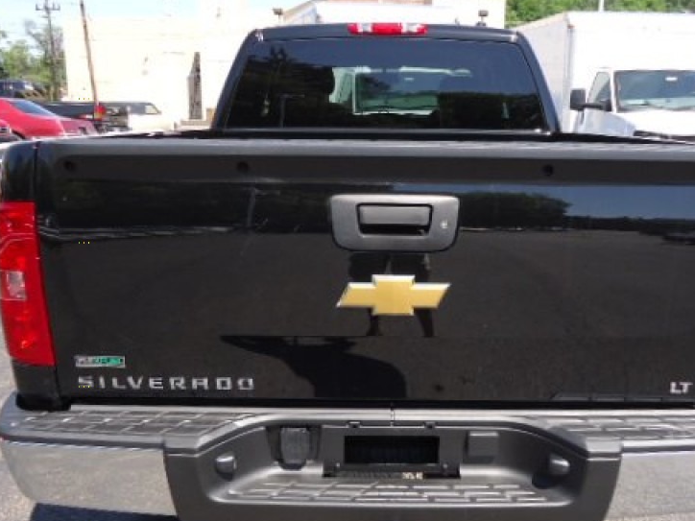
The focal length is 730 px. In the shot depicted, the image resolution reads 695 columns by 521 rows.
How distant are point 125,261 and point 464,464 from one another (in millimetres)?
1190

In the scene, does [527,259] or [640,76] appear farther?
[640,76]

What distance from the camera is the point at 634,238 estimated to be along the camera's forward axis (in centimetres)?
210

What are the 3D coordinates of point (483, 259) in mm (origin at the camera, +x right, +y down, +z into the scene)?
(401, -3, 2124)

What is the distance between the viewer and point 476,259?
2.12 meters

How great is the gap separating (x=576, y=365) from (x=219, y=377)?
3.60 feet

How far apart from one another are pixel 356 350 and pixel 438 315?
27 centimetres

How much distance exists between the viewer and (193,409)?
7.39 feet

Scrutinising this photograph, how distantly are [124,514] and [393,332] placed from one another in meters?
1.96

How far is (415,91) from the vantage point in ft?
14.2

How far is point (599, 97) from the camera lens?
1347 cm

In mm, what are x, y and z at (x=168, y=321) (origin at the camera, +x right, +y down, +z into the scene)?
(-544, 187, 2229)

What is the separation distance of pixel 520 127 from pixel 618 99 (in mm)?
9523

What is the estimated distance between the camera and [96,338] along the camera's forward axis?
7.37 ft

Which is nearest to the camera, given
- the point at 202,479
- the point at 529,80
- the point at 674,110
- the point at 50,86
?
the point at 202,479

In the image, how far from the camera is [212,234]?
2169 millimetres

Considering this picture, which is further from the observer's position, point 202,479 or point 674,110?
point 674,110

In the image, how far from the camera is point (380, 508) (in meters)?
2.06

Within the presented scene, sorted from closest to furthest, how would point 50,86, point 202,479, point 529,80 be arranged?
point 202,479
point 529,80
point 50,86

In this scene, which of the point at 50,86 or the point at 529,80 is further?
the point at 50,86

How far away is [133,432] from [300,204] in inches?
32.6

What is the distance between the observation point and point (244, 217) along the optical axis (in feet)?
7.07

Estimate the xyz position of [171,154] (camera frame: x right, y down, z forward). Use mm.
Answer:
(-506, -304, 2120)
